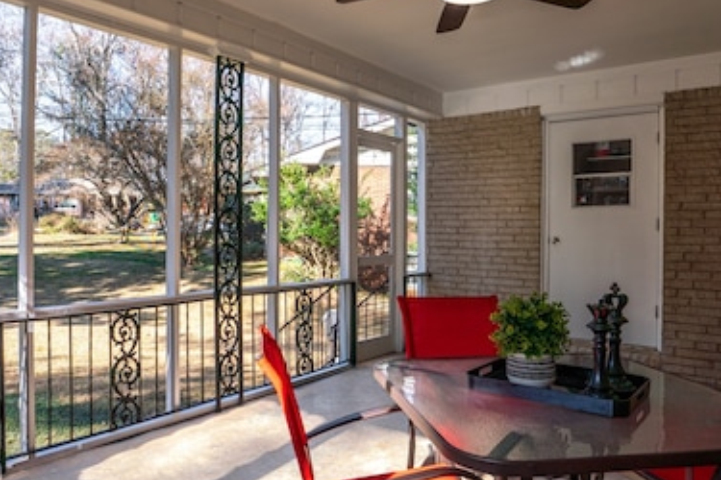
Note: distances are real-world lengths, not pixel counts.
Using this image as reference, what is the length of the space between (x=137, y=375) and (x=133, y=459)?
23.0 inches

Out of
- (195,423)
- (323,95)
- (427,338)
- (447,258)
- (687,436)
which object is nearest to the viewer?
(687,436)

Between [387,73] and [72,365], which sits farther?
[387,73]

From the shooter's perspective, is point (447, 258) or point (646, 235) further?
point (447, 258)

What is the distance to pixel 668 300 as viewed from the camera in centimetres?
501

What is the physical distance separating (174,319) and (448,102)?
12.6ft

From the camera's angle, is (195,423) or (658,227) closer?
(195,423)

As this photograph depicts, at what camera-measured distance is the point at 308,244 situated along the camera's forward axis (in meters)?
4.87

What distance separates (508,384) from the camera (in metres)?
1.98

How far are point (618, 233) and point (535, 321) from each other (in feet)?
12.2

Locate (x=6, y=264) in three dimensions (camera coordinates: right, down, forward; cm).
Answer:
(-182, 12, 284)

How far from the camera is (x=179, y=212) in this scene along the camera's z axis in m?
3.64

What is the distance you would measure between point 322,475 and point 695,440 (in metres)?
1.77

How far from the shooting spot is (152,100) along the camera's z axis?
11.5 ft

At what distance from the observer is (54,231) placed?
3.03m

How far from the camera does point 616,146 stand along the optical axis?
5.33m

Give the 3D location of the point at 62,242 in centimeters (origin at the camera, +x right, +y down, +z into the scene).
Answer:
(-164, 2, 307)

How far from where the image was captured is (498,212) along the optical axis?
5.80m

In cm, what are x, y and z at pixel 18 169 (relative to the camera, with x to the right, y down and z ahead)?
(-177, -36, 286)

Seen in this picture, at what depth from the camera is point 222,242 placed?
381 cm

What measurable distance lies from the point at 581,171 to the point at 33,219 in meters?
4.50

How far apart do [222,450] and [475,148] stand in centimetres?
397

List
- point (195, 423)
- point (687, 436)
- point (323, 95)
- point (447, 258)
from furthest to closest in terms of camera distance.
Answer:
point (447, 258) > point (323, 95) > point (195, 423) > point (687, 436)
